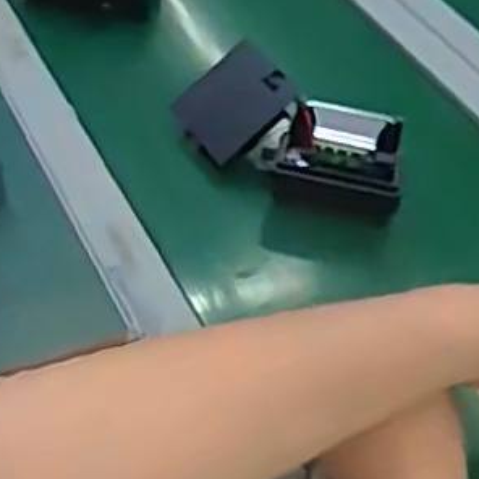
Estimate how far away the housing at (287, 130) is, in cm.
71.6
